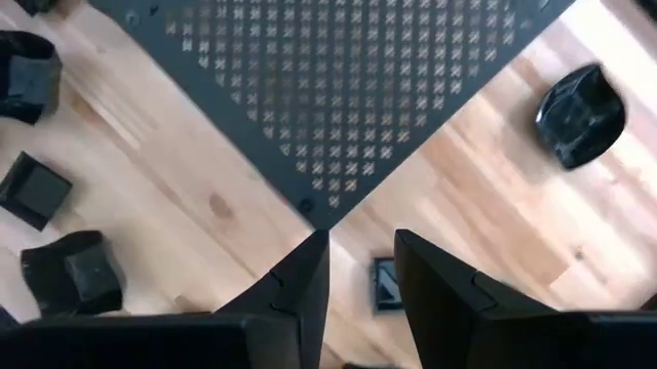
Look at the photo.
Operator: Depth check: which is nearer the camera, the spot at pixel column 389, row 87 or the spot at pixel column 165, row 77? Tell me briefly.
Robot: Pretty sure it's the spot at pixel column 389, row 87.
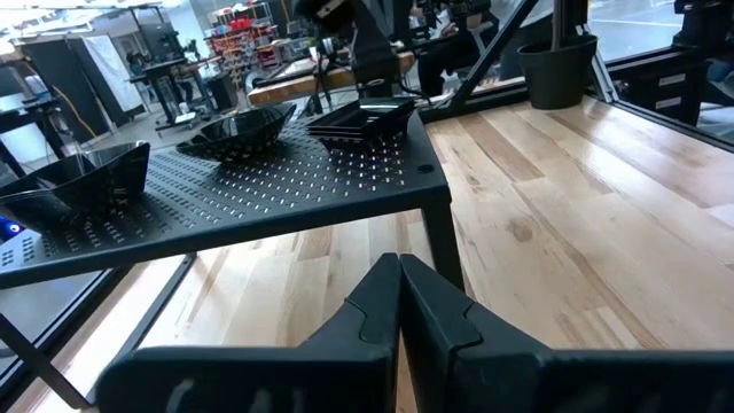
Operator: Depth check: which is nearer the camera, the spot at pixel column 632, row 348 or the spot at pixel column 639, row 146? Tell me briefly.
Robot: Pretty sure it's the spot at pixel column 632, row 348.
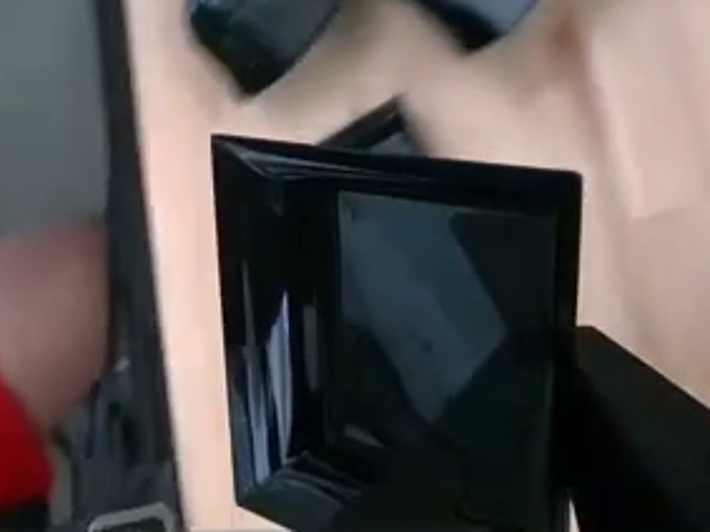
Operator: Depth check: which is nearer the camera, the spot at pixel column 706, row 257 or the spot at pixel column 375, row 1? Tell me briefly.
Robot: Pretty sure it's the spot at pixel column 706, row 257.
